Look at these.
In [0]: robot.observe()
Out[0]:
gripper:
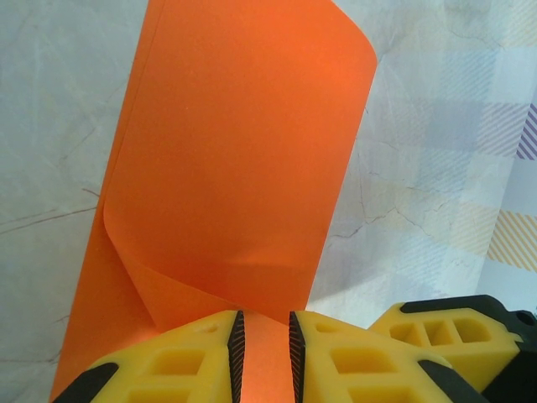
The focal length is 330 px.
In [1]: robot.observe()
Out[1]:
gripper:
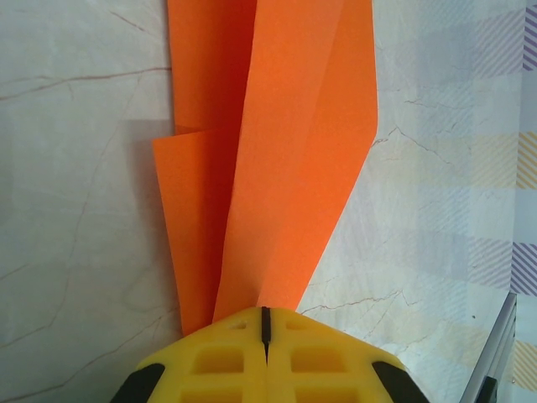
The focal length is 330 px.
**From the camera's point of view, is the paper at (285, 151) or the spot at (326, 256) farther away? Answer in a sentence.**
The spot at (326, 256) is the farther one.

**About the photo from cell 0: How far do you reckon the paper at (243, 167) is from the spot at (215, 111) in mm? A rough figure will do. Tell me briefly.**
Somewhere around 20 millimeters.

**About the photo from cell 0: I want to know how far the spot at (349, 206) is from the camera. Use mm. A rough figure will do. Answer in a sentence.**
The spot at (349, 206) sits about 161 millimeters away.

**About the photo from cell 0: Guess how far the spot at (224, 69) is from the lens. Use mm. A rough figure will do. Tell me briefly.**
91 millimeters from the camera.

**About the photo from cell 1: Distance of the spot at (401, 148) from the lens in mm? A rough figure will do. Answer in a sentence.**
I'd estimate 165 millimeters.

